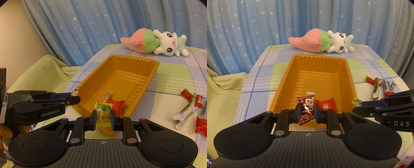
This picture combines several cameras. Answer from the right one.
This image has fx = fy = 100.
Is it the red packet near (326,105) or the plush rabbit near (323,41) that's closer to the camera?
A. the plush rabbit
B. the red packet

B

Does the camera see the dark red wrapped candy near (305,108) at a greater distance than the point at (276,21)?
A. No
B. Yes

A

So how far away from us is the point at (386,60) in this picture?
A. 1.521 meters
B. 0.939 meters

B

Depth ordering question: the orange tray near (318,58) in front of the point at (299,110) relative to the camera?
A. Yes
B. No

B

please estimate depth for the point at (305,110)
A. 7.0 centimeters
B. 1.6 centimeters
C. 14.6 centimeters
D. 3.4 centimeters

C

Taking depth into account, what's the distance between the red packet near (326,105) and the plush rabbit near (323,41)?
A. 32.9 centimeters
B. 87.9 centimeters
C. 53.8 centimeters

A

